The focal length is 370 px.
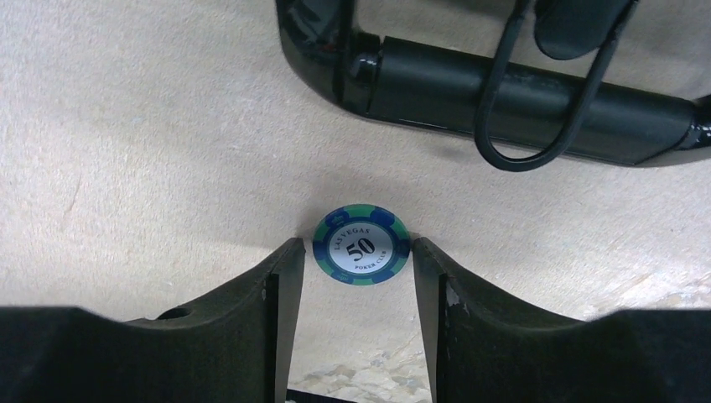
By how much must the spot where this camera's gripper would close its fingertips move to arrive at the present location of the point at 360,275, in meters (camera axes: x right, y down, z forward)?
(0.001, 0.014, 0.006)

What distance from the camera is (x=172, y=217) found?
14.6cm

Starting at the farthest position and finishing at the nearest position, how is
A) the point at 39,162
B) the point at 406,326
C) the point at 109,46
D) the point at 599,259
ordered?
the point at 406,326 → the point at 599,259 → the point at 39,162 → the point at 109,46

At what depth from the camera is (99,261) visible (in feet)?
0.521

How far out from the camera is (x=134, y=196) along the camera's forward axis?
141mm

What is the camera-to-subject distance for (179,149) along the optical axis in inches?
5.14

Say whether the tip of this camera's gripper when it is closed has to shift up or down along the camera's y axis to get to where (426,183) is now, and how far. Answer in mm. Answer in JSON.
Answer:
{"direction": "up", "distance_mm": 24}

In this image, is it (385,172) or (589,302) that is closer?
(385,172)

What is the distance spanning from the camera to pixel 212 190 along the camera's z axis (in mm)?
139

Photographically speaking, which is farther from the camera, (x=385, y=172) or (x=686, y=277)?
(x=686, y=277)

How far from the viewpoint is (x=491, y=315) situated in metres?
0.072

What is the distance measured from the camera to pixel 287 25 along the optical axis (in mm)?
83

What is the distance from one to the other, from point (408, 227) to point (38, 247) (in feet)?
0.521

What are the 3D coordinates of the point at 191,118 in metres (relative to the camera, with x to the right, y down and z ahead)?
(-0.059, -0.030, 0.124)

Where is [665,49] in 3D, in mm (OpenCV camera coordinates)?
(93, -48, 110)

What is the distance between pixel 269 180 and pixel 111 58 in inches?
2.46

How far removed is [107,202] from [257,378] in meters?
0.105

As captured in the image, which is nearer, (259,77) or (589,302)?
(259,77)

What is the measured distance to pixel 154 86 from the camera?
119 mm

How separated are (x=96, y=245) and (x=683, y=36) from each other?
22.6 centimetres

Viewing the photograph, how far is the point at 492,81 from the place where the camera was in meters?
0.091

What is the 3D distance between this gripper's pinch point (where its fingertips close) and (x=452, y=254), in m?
0.040

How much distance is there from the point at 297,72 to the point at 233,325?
6.6 centimetres

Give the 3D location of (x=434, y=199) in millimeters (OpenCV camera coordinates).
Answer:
(28, -3, 140)

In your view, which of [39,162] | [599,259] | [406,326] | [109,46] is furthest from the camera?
[406,326]

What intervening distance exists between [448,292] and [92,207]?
0.141 meters

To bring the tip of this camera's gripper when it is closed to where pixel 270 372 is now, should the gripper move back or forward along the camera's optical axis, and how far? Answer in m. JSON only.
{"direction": "back", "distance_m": 0.055}
